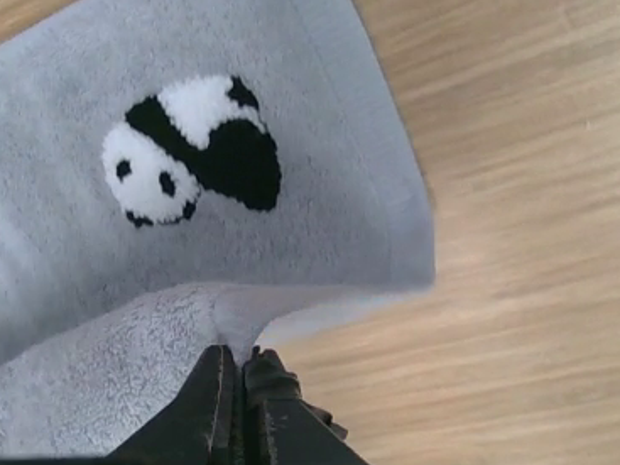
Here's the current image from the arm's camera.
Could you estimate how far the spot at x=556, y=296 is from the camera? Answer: It's about 22.8 cm away.
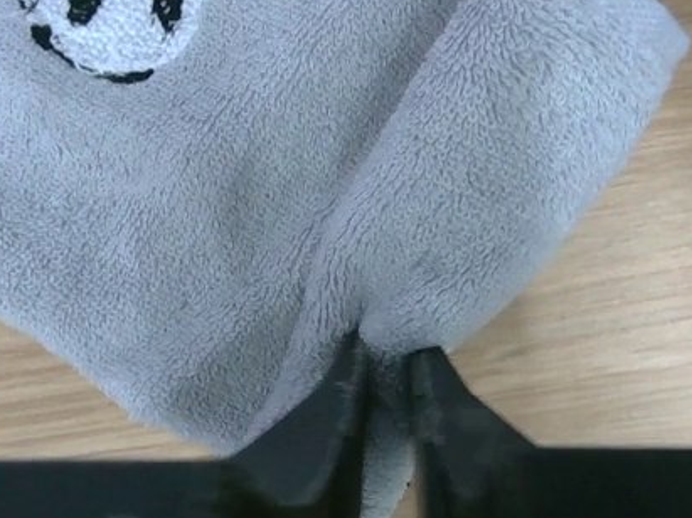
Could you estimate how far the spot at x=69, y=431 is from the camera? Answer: It's about 16.5 cm away.
